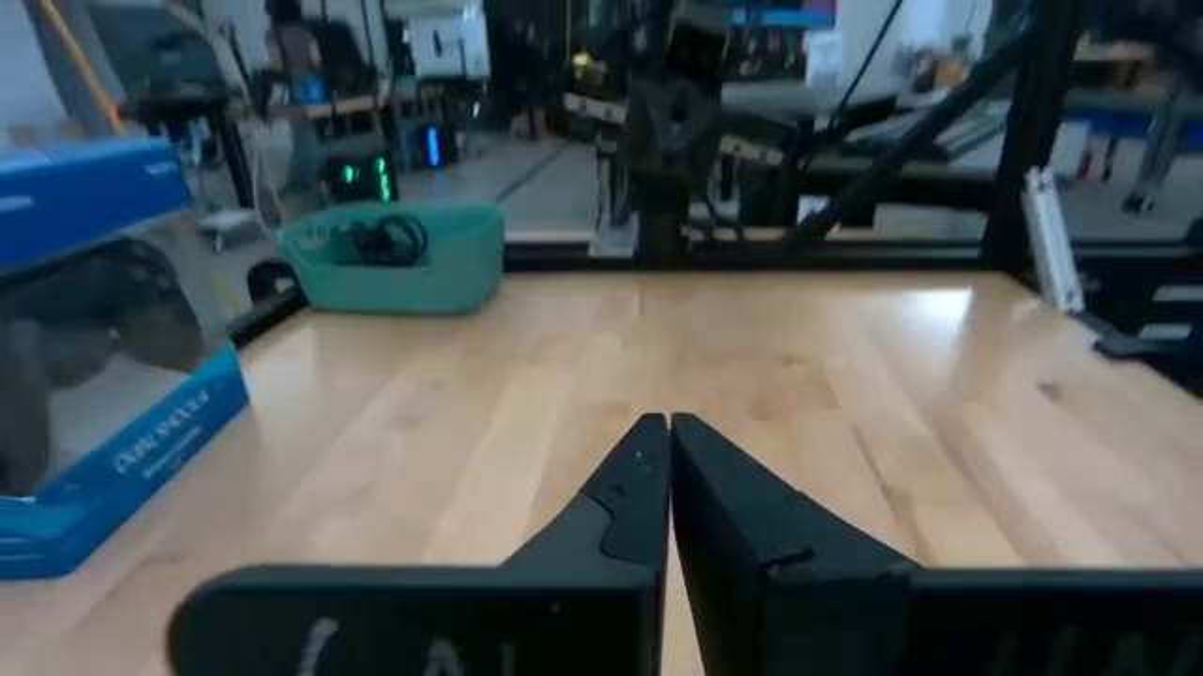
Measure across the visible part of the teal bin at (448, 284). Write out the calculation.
Actual size: about 19.9 cm
Edge pixels: (288, 258), (502, 258)
Size in pixels = 502 - 288 = 214 px
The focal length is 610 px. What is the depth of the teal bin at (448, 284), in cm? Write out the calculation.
Depth = focal length * actual size / size in pixels = 610 * 19.9 / 214 = 56.7 cm
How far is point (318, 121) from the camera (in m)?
4.539
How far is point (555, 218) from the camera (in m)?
4.294
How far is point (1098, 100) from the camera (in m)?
4.197
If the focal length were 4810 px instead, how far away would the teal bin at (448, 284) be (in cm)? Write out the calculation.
Depth = focal length * actual size / size in pixels = 4810 * 19.9 / 214 = 447.3 cm
